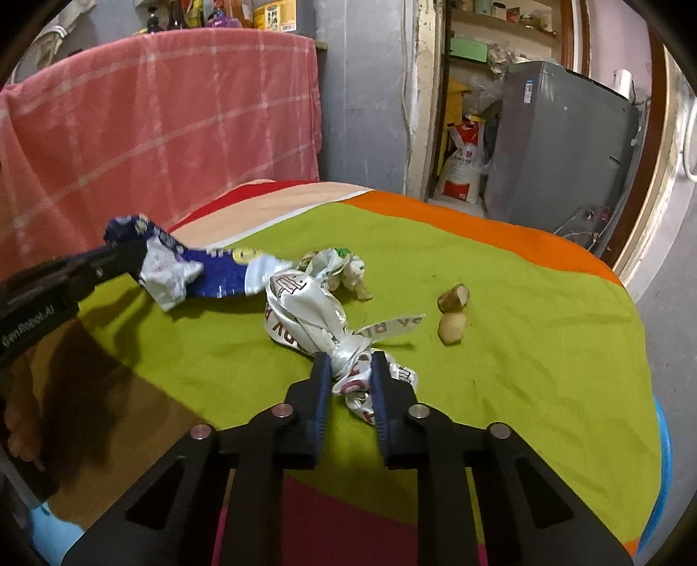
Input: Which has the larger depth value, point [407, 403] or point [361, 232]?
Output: Point [361, 232].
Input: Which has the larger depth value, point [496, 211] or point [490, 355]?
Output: Point [496, 211].
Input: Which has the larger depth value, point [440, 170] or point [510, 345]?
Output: Point [440, 170].
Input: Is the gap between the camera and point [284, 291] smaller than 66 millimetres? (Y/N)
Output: N.
